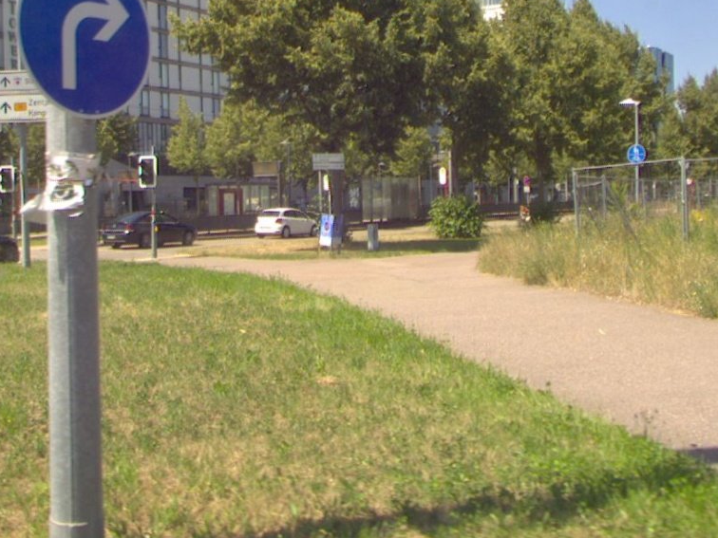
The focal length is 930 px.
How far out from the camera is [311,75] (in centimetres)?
3062

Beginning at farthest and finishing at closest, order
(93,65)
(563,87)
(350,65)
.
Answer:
(563,87), (350,65), (93,65)

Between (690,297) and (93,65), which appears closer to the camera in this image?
(93,65)

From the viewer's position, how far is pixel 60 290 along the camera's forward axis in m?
16.2

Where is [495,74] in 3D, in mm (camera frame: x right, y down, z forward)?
(5931, -8262, 41185)

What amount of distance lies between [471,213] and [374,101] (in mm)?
13212

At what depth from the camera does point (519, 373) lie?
848 cm

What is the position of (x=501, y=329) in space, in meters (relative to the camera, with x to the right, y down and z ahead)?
(1.64, 0.67, 11.06)

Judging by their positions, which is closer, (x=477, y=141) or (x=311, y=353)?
(x=311, y=353)

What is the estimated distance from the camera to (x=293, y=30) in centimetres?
2834

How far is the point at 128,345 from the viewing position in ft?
28.0

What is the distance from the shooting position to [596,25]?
184 ft

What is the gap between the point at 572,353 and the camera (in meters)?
9.33

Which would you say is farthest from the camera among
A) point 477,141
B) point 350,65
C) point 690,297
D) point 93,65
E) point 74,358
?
point 477,141

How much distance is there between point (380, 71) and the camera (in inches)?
1113

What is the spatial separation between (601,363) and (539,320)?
118 inches

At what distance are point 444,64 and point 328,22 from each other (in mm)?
3874

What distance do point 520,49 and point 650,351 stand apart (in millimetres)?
39575

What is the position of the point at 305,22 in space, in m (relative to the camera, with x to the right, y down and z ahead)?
(-1.76, -7.71, 29.89)

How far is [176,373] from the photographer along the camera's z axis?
24.6ft

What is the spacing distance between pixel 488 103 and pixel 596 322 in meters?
29.9

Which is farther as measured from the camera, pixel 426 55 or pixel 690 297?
pixel 426 55

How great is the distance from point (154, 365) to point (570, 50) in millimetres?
41855
